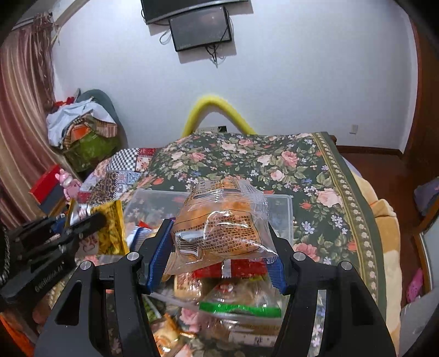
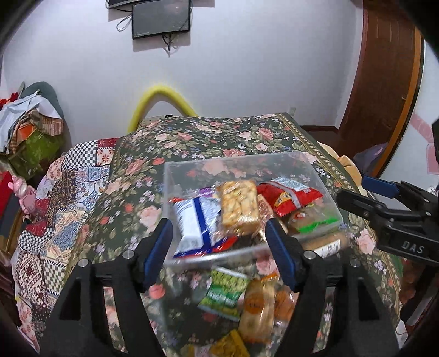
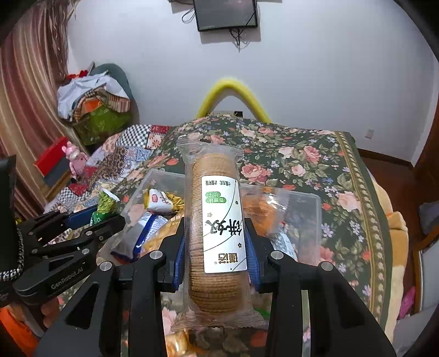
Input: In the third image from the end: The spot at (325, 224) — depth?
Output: 24.3 centimetres
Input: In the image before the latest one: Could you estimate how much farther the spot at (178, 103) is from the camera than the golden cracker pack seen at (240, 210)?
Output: 102.5 centimetres
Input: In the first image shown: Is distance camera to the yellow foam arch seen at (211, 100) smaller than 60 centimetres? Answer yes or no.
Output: no
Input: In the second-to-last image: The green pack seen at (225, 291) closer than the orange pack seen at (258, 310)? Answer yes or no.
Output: no
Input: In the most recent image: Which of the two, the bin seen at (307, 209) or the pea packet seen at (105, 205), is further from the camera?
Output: the bin
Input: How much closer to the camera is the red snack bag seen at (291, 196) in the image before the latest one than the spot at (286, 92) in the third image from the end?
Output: 83.0 centimetres
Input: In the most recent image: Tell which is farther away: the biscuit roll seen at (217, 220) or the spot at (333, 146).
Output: the spot at (333, 146)
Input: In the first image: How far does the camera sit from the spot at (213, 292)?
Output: 15.1 centimetres
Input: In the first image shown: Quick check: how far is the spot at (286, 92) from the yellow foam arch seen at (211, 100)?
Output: 58.3 centimetres
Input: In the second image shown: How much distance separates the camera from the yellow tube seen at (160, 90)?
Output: 109.0 centimetres
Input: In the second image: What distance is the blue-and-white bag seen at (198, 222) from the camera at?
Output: 20.3 centimetres
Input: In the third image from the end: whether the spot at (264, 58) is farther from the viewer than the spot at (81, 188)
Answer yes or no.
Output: yes
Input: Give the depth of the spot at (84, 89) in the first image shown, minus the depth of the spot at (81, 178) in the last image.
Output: 41.7 centimetres
